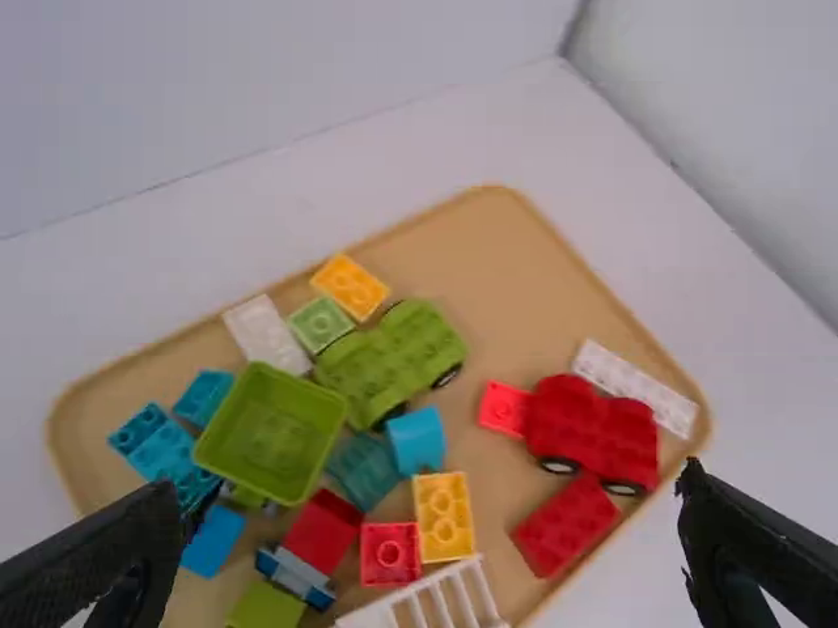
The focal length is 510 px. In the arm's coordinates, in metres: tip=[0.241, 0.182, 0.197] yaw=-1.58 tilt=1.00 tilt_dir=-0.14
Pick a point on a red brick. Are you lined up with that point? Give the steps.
Red brick: at (389, 554)
Where the gripper would land, going straight down: (354, 580)
Offset right in the image ≈ 0.017 m
Offset up in the image ≈ 0.012 m
Image right, in the arm's axes = (cos(yaw), sin(yaw)) = (cos(-1.58), sin(-1.58)) = (-0.009, -1.000)
Image up, in the arm's axes = (-sin(yaw), cos(yaw)) = (1.000, -0.009)
Move = offset right × image right + offset up × image up = 0.017 × (-0.009, -1.000) + 0.012 × (1.000, -0.009) = (0.012, -0.017) m
Goal = tip + move = (0.241, 0.182) + (0.012, -0.017) = (0.253, 0.165) m
Distance to move = √(0.012² + (-0.017)²) = 0.021 m
Lined up (within 0.02 m)? 0.021 ≥ 0.02, so no
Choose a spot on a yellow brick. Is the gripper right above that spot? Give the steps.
Yellow brick: at (444, 517)
Where the gripper would land, going straight down: (354, 580)
Offset right in the image ≈ 0.049 m
Offset up in the image ≈ 0.032 m
Image right, in the arm's axes = (cos(yaw), sin(yaw)) = (cos(-1.58), sin(-1.58)) = (-0.009, -1.000)
Image up, in the arm's axes = (-sin(yaw), cos(yaw)) = (1.000, -0.009)
Move = offset right × image right + offset up × image up = 0.049 × (-0.009, -1.000) + 0.032 × (1.000, -0.009) = (0.032, -0.049) m
Goal = tip + move = (0.241, 0.182) + (0.032, -0.049) = (0.273, 0.133) m
Distance to move = √(0.032² + (-0.049)²) = 0.059 m
Lined up (within 0.02 m)? 0.059 ≥ 0.02, so no
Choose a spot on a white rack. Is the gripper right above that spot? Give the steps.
White rack: at (424, 605)
Where the gripper would land, going straight down: (354, 580)
Offset right in the image ≈ 0.038 m
Offset up in the image ≈ -0.013 m
Image right, in the arm's axes = (cos(yaw), sin(yaw)) = (cos(-1.58), sin(-1.58)) = (-0.009, -1.000)
Image up, in the arm's axes = (-sin(yaw), cos(yaw)) = (1.000, -0.009)
Move = offset right × image right + offset up × image up = 0.038 × (-0.009, -1.000) + (-0.013) × (1.000, -0.009) = (-0.013, -0.038) m
Goal = tip + move = (0.241, 0.182) + (-0.013, -0.038) = (0.228, 0.144) m
Distance to move = √((-0.013)² + (-0.038)²) = 0.040 m
Lined up (within 0.02 m)? 0.040 ≥ 0.02, so no
